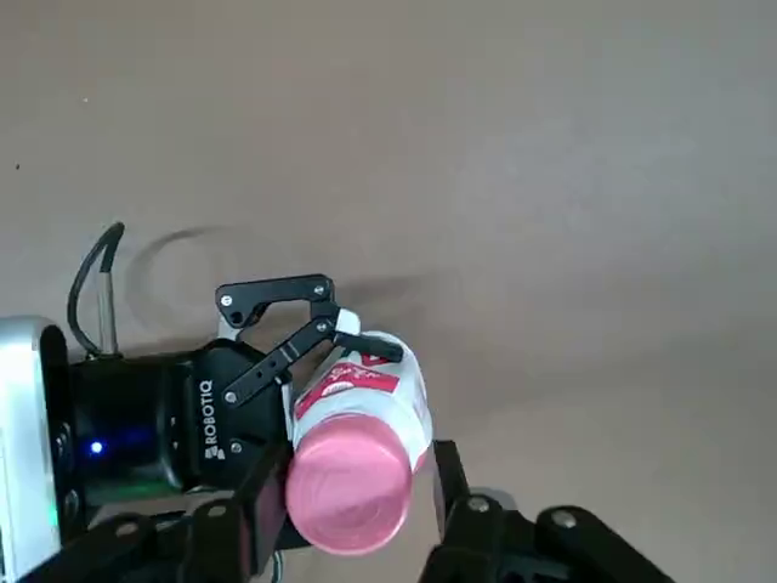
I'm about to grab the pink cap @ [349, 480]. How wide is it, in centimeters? 3.7 cm
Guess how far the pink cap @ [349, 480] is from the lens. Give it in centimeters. 14.1 cm
